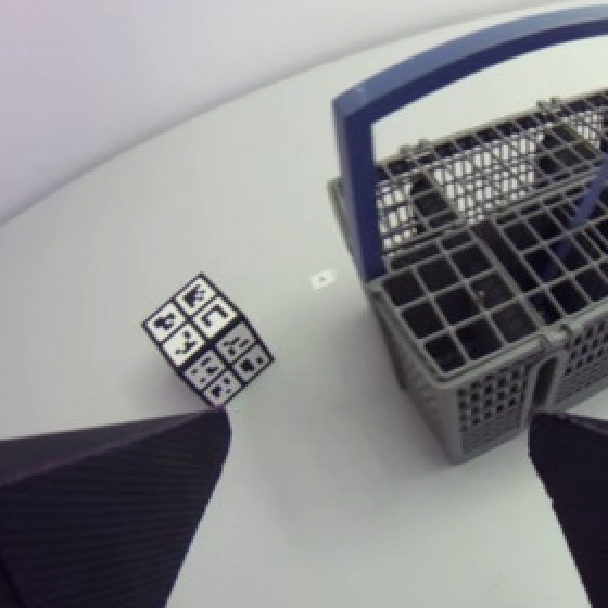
After a horizontal flip of this frame, like a selfie preview, where would the basket at (517, 313) appear: right or left?
left
Of the two sideways gaps around the basket at (517, 313), is the gap to the left border the smaller one?
no
Would a gripper entering from the right border of the photo reach the small marker cube at (198, 331) sooner than one entering from the left border?
no
